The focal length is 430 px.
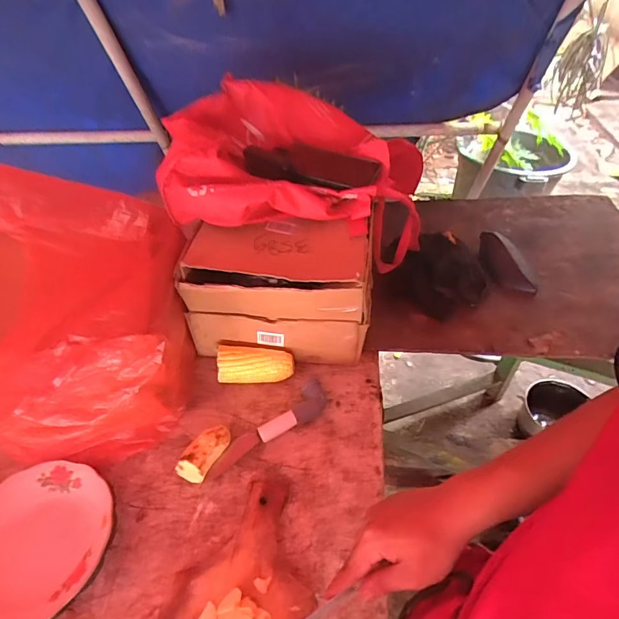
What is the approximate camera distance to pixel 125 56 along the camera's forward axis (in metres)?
1.02

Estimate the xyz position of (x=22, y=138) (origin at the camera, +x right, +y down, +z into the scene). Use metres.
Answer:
(-0.889, -0.531, 1.333)

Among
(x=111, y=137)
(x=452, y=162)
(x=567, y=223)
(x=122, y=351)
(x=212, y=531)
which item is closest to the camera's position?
(x=122, y=351)

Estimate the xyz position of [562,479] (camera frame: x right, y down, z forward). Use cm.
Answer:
(22.7, 15.2, 38.5)

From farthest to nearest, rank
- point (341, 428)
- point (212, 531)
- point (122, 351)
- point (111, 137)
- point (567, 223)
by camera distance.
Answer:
point (111, 137) → point (567, 223) → point (341, 428) → point (212, 531) → point (122, 351)

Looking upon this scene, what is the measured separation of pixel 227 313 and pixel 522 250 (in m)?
0.57

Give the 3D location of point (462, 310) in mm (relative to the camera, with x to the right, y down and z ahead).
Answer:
(267, 2, 747)

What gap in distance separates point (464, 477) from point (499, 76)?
940 millimetres

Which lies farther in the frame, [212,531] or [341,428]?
[341,428]

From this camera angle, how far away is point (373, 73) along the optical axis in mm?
903

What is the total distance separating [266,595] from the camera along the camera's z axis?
0.46 meters

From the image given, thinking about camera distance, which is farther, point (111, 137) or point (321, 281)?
point (111, 137)

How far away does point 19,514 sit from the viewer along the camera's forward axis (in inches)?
20.32

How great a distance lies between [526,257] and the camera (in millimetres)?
814

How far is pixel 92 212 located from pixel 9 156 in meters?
1.14

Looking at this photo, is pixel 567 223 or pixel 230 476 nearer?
pixel 230 476

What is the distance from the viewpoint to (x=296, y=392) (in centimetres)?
65.0

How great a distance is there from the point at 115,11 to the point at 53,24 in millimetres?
153

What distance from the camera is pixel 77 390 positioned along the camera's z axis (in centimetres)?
51.0

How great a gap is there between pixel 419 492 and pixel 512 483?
0.292 feet

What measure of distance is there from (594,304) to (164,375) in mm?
720

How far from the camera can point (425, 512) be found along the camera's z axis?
15.77 inches

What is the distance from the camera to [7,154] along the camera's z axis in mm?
1386
